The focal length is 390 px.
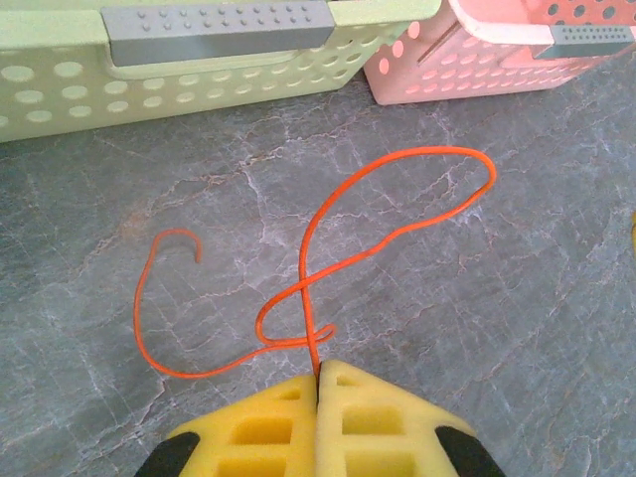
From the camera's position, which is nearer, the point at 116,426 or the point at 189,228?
the point at 116,426

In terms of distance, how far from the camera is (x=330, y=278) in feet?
0.697

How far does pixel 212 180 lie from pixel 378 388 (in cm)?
15.0

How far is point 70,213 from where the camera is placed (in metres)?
0.171

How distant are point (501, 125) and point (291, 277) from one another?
210 mm

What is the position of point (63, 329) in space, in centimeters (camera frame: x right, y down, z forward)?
(-10.4, 3.7, 16.1)

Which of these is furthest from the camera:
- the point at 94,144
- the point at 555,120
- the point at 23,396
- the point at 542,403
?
the point at 555,120

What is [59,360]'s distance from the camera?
0.158m

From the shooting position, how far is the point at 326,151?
0.230 metres

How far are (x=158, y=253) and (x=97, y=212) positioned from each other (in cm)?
3.2

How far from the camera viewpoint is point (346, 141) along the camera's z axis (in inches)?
9.35

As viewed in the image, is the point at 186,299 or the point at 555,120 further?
the point at 555,120

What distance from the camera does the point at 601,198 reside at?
32.6 cm

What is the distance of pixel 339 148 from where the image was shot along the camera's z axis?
23.4cm

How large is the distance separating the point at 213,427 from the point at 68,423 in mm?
128

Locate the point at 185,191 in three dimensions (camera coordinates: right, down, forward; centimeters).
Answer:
(-6.3, -2.4, 19.3)

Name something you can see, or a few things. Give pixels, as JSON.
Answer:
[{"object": "red-orange cable", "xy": [304, 248]}]

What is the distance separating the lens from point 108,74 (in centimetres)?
14.1
